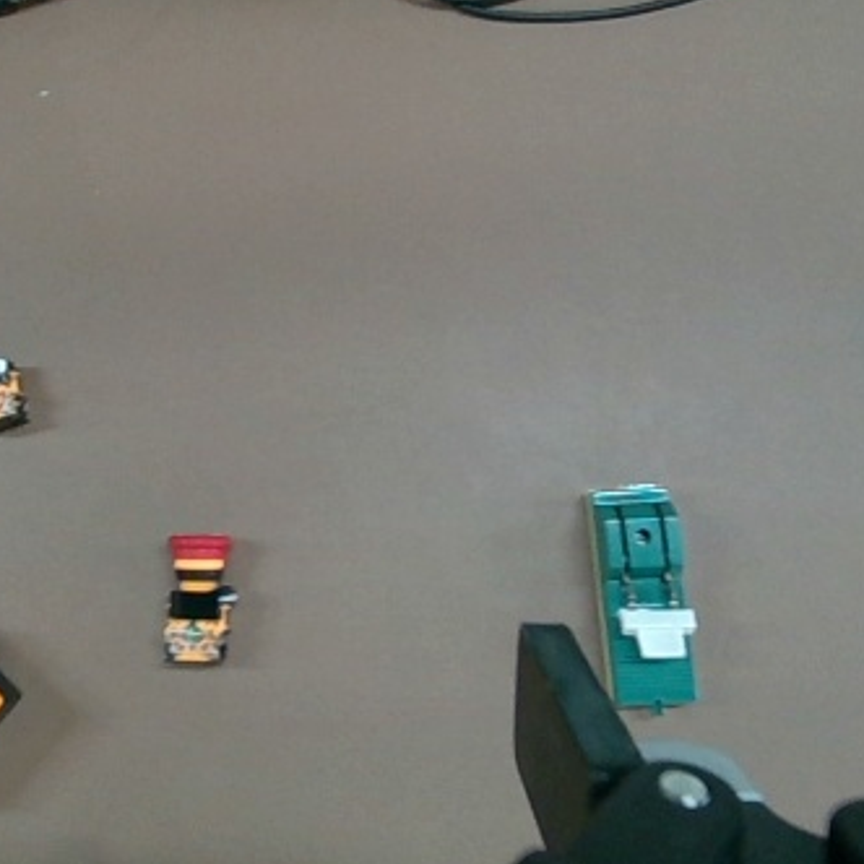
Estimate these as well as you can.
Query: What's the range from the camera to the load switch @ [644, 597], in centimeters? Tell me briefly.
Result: The camera sees the load switch @ [644, 597] at a depth of 56.1 centimeters.
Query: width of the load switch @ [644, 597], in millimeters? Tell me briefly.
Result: Side to side, the width of the load switch @ [644, 597] is about 51 millimeters.
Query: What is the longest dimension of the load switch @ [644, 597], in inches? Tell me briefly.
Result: Measured end to end, the load switch @ [644, 597] is approximately 4.9 inches.
